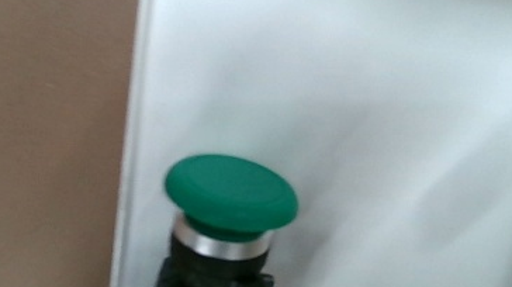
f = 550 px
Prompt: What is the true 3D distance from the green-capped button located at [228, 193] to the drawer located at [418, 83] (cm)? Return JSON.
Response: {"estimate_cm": 6.2}

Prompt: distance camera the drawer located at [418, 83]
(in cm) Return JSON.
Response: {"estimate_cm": 15.3}

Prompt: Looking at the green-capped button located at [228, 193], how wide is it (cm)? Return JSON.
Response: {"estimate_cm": 2.5}

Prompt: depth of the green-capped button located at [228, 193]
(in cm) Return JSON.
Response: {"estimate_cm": 14.8}

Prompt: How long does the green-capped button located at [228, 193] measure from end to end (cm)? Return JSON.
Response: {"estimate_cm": 3.5}

